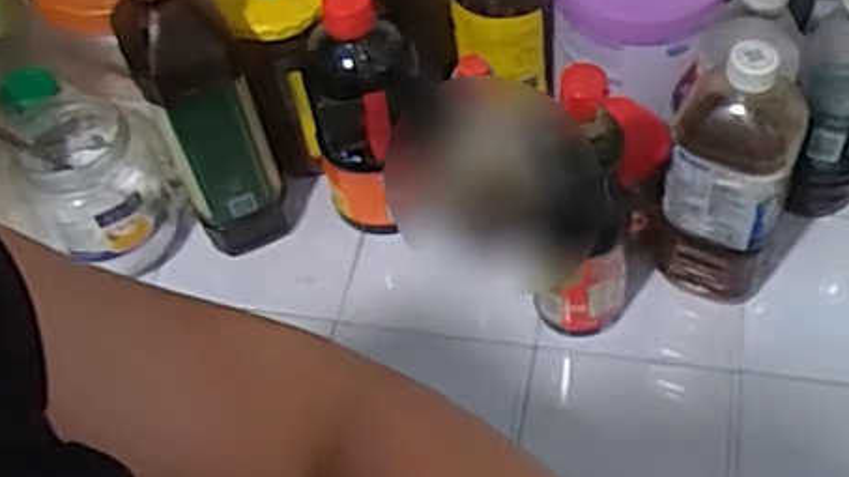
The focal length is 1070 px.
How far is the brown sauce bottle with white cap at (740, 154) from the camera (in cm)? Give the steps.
Endpoints: (765, 41), (693, 293)
True size ≈ 18.1 cm
Size in pixels = √((765 − 693)² + (293 − 41)²) = 262 px
Distance = focal length × true size ÷ size in pixels = 1070 × 18.1 ÷ 262 = 73.9 cm
